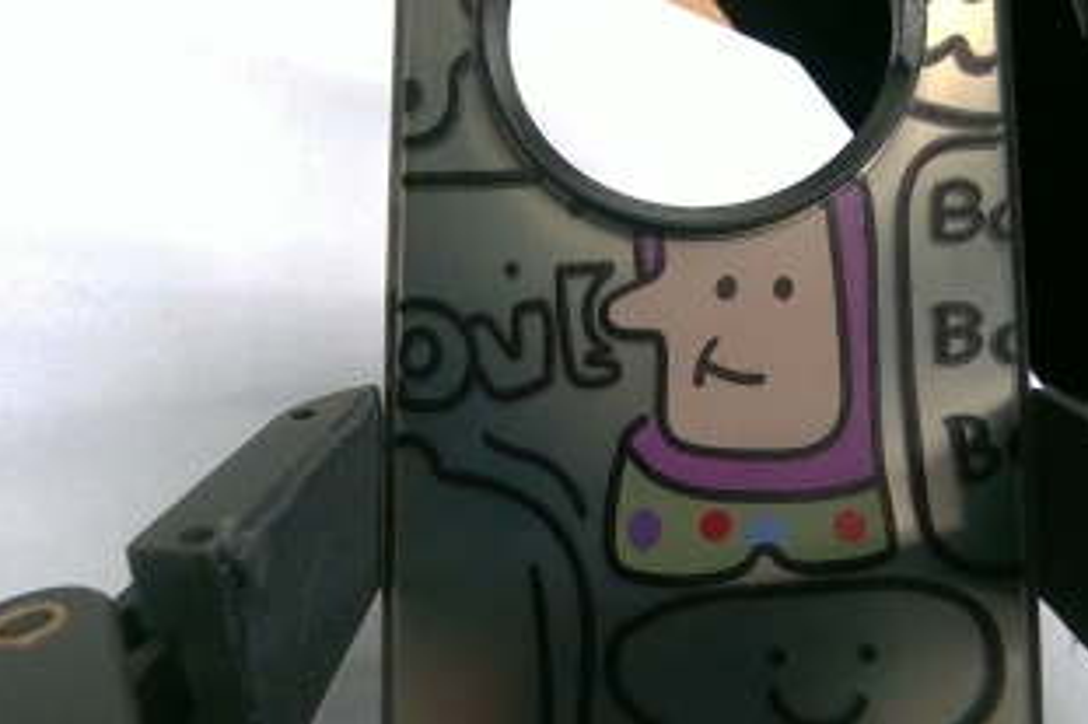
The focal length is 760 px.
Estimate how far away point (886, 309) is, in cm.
8.8
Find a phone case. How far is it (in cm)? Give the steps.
Pixel: (708, 610)
Edges: (393, 419), (1016, 419)
Size in pixels = 1016 - 393 = 623 px
Actual size ≈ 7.3 cm
Depth = focal length * actual size / size in pixels = 760 * 7.3 / 623 = 8.9 cm
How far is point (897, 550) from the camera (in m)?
0.09
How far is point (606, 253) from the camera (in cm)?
8.9
